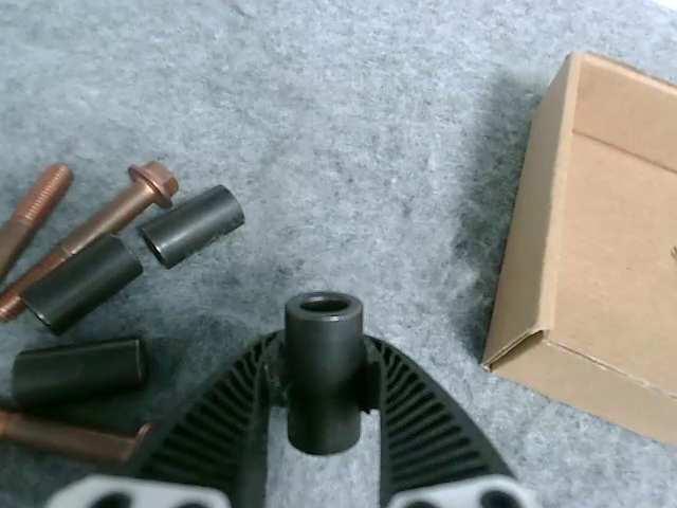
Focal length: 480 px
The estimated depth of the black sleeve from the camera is 11.1 cm.
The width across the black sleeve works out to 1.9 cm.
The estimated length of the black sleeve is 4.0 cm.
